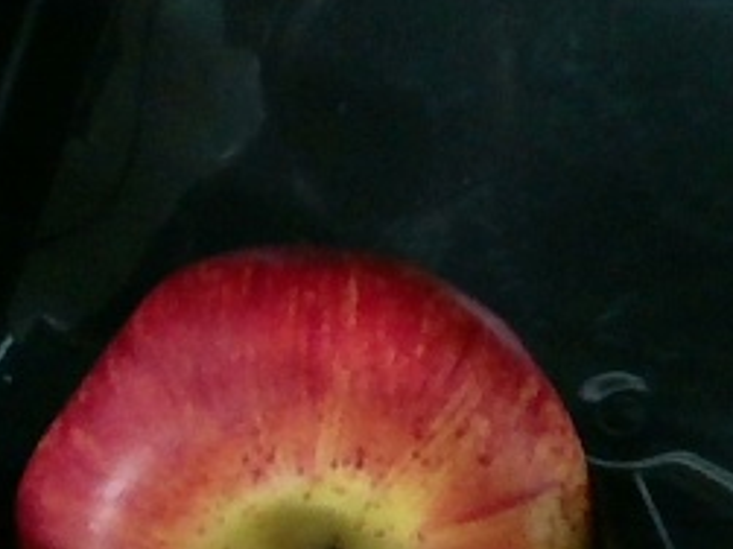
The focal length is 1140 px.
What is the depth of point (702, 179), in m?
0.228
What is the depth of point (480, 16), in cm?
22.0
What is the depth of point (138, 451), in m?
0.128
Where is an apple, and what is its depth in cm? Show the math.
Pixel: (305, 494)
Edge pixels: (18, 528), (585, 528)
Apparent size = 585 - 18 = 567 px
Real size: about 6.7 cm
Depth = focal length * real size / apparent size = 1140 * 6.7 / 567 = 13.5 cm
